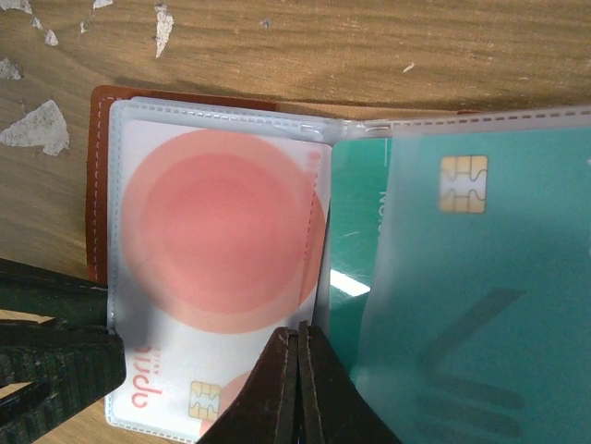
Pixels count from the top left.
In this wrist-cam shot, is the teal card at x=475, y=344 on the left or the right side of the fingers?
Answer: right
